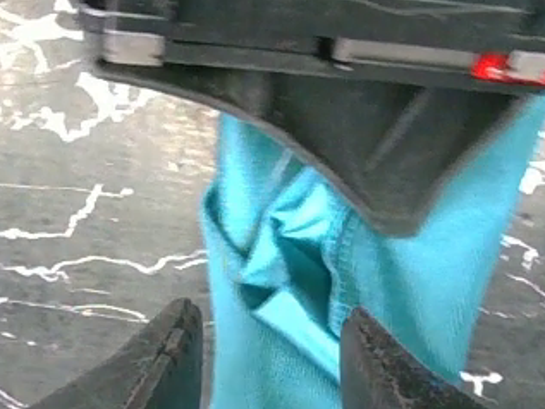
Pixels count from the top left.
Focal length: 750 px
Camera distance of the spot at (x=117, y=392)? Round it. 10 centimetres.
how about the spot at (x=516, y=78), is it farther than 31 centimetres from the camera Nope.
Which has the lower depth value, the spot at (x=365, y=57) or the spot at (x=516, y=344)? The spot at (x=365, y=57).
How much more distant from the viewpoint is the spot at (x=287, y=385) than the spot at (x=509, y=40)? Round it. 8 centimetres.
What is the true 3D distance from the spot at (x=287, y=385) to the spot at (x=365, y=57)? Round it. 12 centimetres.
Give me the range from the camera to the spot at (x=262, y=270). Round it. 23 centimetres.
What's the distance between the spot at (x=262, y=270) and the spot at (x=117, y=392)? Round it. 14 centimetres.
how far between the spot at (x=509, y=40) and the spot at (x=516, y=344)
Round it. 14 centimetres.
